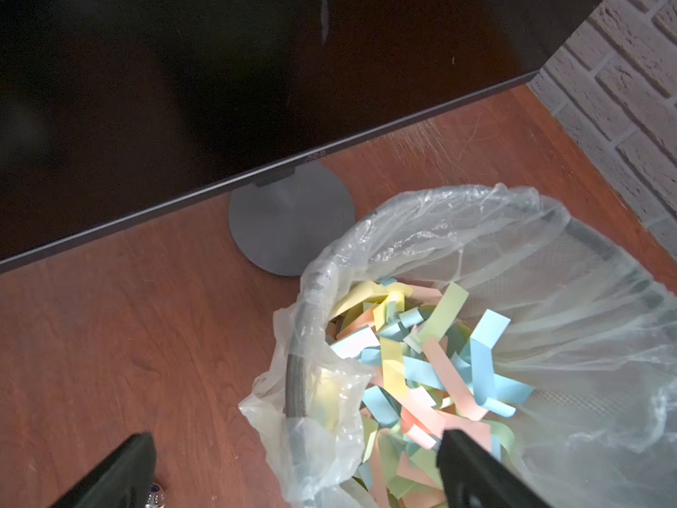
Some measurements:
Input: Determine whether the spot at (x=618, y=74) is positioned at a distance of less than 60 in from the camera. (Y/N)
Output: Y.
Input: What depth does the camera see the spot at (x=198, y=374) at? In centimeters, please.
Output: Around 36.2 cm.
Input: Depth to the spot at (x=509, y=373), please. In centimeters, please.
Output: Around 27.8 cm.
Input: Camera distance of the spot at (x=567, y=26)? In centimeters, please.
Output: Around 33.4 cm.
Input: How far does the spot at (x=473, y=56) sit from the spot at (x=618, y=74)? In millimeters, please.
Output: Around 595 mm.
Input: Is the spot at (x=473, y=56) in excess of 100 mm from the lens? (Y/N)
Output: Y.
